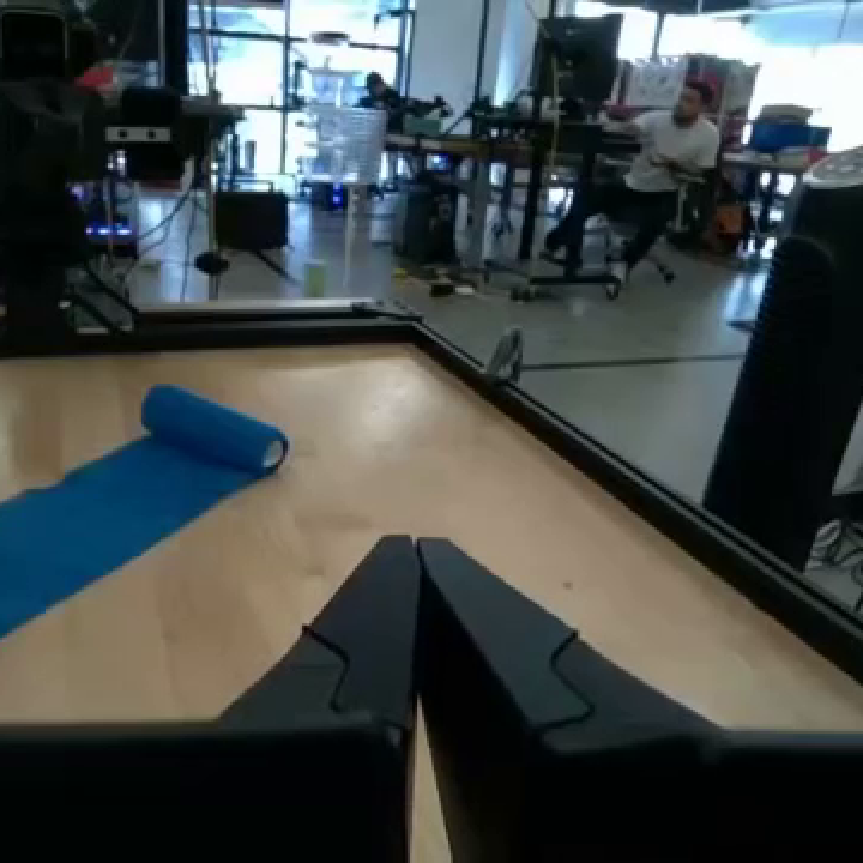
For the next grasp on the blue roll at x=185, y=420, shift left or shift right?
Left
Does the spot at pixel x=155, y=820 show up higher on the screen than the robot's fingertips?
No
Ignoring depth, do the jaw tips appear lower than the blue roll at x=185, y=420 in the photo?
Yes
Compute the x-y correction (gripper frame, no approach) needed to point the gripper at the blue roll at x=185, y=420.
Left by 115 mm, then down by 118 mm
